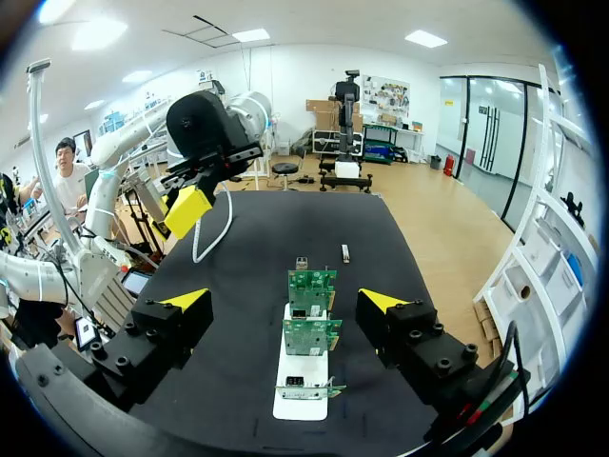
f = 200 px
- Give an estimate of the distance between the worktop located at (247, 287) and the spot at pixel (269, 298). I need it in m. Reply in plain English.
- The worktop located at (247, 287) and the spot at pixel (269, 298) sit about 0.06 metres from each other.
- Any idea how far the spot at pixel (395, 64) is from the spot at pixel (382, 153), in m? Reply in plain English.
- The spot at pixel (382, 153) lies at a distance from the spot at pixel (395, 64) of about 2.06 metres.
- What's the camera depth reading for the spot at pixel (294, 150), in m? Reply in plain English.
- The distance between the lens and the spot at pixel (294, 150) is 3.37 metres.
